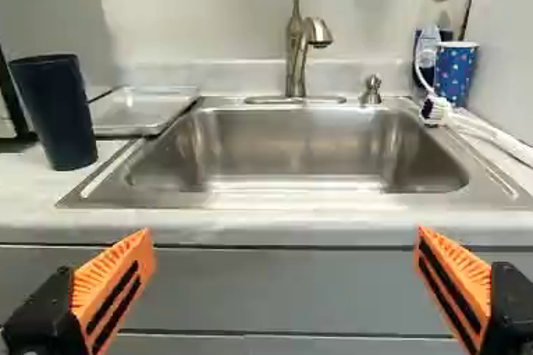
Depth estimate for the dark cup @ (50, 80), please.
0.466m.
Okay, and how long is the dark cup @ (50, 80)?
0.173m.
Guess how far the brushed metal faucet @ (311, 31) is from the lens.
0.617m.
